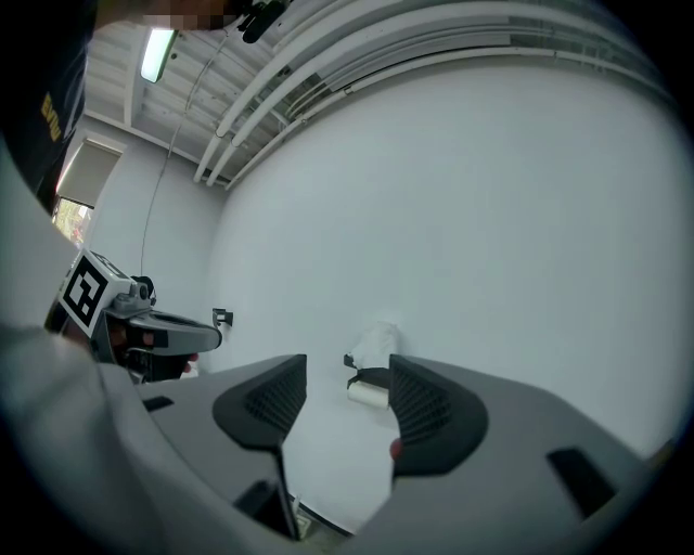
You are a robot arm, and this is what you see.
Prompt: Roughly how far is the roll at (377, 343) from pixel (331, 136) in the actual scene? Tell me briefly.
Response: Just about 1.052 metres.

Prompt: What depth does the camera see the roll at (377, 343) at? Tell me briefly.
Response: Maybe 0.366 metres.

Prompt: In this image, which is closer: pixel (371, 171) or pixel (226, 168)? Tell me briefly.
Response: Going with pixel (371, 171).

Prompt: Which is the closer of the two, pixel (246, 140) or pixel (331, 414)? Tell me briefly.
Response: Pixel (331, 414) sits closer.

Prompt: How far away does pixel (331, 136) sit from the point where this was shot? Tell me briefly.
Response: It's 0.768 metres away.

Prompt: Pixel (418, 291) and pixel (331, 414): distance? Tell me briefly.
Response: Just about 0.485 metres.

Prompt: What is the Euclidean distance between pixel (226, 168) and pixel (371, 171)? Tell me briefly.
Response: My estimate is 2.255 metres.

